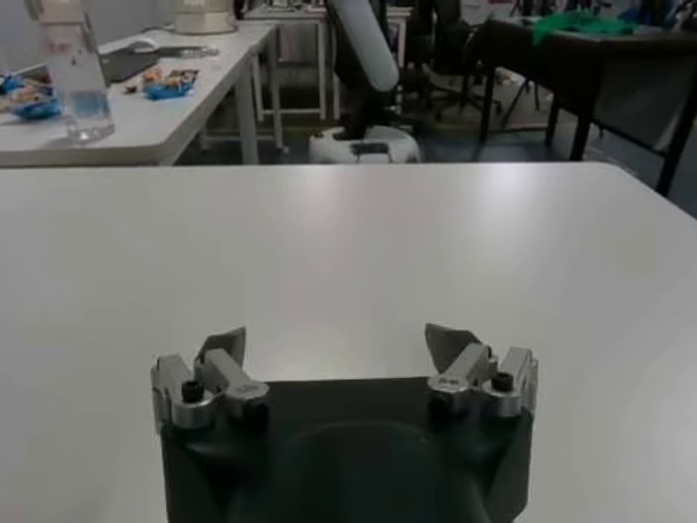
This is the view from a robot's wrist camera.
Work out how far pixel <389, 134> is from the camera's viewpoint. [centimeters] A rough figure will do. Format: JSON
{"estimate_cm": 248}
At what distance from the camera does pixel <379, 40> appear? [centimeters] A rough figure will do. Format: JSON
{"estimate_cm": 209}
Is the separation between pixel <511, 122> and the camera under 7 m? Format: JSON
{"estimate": true}
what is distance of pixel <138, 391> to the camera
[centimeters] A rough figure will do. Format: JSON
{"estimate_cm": 28}
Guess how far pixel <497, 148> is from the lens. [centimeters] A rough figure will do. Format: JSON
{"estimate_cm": 308}
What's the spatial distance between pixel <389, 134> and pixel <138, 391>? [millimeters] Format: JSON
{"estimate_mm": 2353}
